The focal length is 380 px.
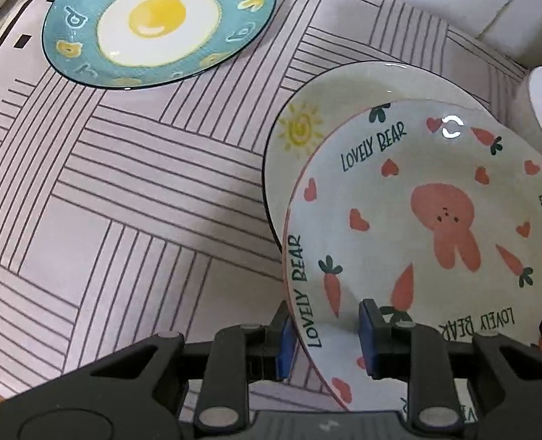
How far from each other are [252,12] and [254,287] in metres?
0.21

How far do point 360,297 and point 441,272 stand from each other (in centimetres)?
5.4

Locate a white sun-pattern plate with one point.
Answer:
(322, 123)

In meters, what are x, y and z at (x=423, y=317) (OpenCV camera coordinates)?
(0.074, 0.048, 0.170)

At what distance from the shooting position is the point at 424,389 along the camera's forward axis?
67 millimetres

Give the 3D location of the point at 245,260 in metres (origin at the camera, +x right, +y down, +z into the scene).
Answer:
(-0.016, 0.025, 0.233)

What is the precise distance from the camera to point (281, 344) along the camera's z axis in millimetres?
99

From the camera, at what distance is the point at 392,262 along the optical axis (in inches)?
6.98

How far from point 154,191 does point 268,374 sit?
175 millimetres

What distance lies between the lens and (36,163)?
237mm

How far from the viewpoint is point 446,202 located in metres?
0.19

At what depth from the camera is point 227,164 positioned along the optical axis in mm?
250

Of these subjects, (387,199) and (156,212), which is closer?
(387,199)

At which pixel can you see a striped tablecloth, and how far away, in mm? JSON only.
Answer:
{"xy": [96, 213], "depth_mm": 232}

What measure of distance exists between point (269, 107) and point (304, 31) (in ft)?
0.29

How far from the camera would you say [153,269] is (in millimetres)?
226

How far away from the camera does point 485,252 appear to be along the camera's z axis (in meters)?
0.19

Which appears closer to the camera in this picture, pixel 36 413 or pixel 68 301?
pixel 36 413

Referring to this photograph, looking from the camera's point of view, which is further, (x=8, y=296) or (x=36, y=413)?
(x=8, y=296)
